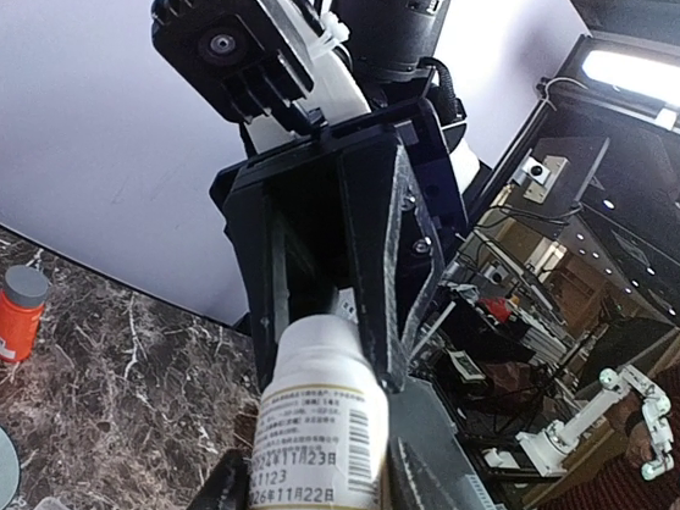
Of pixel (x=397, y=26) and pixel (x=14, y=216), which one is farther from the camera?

pixel (x=14, y=216)

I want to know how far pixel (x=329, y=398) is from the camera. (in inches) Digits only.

3.6

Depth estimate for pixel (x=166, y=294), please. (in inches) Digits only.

29.5

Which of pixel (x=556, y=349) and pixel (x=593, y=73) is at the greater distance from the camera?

pixel (x=556, y=349)

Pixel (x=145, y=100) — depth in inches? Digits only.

22.7

